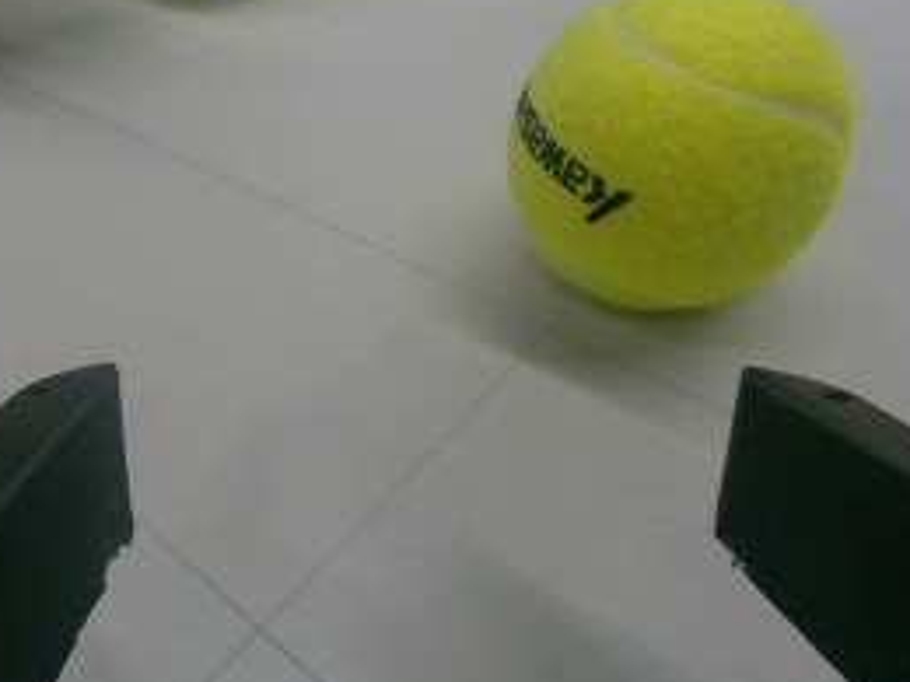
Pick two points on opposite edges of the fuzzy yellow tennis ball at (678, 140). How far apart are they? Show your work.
Real span: about 6.0 cm
Edges: (538, 70), (823, 212)
Span in the image = sqrt((823 - 538)^2 + (212 - 70)^2) = 318 px
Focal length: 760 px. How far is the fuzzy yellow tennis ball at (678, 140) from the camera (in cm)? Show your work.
Distance from the camera = focal length * real span / span in the image = 760 * 6.0 / 318 = 14.3 cm
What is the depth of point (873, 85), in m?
0.230
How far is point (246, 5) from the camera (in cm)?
32.2
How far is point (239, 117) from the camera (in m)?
0.259
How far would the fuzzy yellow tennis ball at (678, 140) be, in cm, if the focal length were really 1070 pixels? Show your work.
Distance from the camera = focal length * real span / span in the image = 1070 * 6.0 / 318 = 20.2 cm
